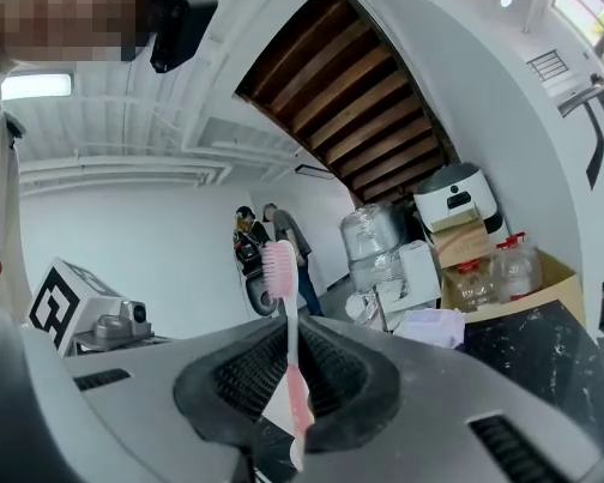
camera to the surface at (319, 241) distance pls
3631 mm
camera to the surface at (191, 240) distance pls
2086 mm
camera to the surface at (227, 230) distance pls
2439 mm
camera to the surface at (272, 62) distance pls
1140 mm
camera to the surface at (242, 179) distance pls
2768 mm
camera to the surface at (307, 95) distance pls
1412 mm
